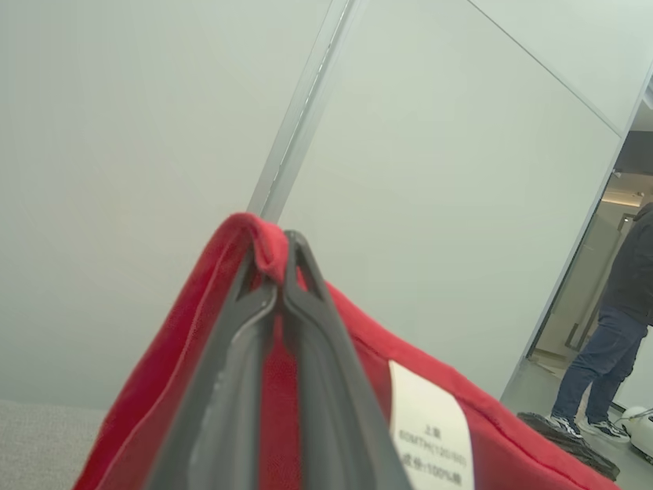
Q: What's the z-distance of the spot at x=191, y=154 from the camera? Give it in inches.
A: 25.7 in.
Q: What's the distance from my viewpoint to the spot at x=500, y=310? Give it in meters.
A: 1.222 m.
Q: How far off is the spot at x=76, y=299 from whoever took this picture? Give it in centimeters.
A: 61.7 cm.
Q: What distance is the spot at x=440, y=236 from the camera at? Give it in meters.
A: 1.023 m.
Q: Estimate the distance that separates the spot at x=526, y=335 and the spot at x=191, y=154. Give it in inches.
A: 45.3 in.
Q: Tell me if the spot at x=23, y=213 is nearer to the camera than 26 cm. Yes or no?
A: No.
